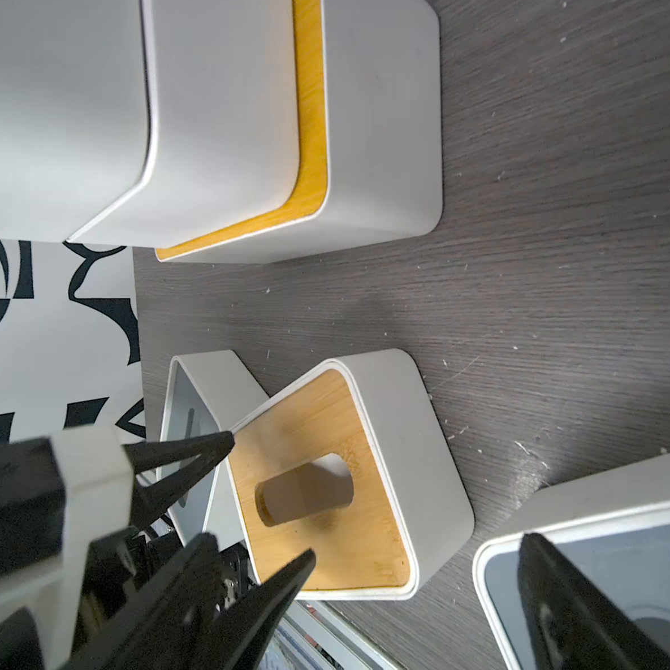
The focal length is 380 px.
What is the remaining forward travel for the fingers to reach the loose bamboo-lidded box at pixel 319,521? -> about 0.099 m
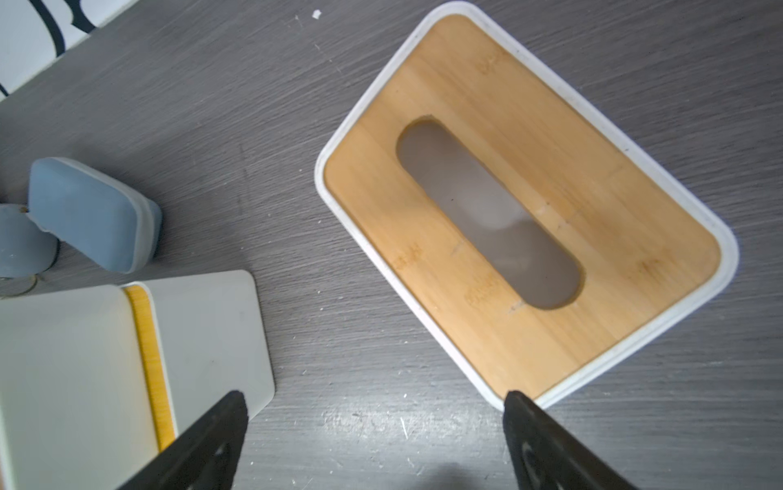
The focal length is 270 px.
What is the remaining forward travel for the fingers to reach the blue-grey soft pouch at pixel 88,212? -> about 0.202 m
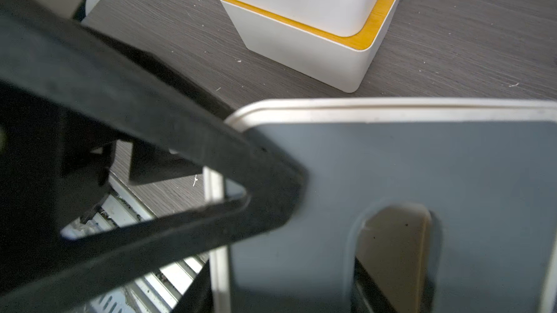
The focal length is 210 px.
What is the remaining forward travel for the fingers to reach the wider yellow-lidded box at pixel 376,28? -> about 0.176 m
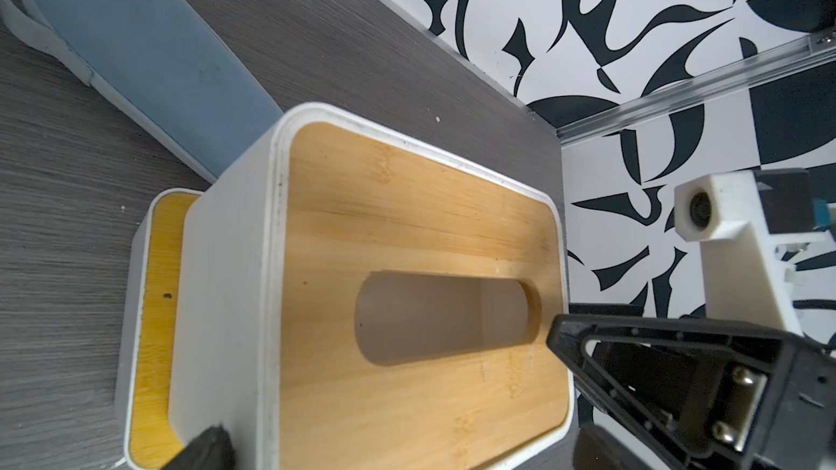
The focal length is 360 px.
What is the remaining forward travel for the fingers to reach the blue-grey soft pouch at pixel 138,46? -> about 0.195 m
